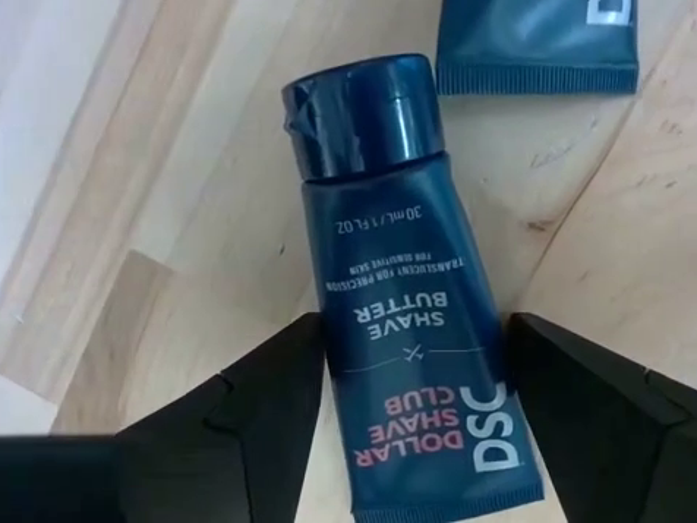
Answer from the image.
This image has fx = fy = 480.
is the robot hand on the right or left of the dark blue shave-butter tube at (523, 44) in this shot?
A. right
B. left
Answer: B.
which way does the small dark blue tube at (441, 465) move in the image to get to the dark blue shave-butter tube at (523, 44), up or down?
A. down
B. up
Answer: B.
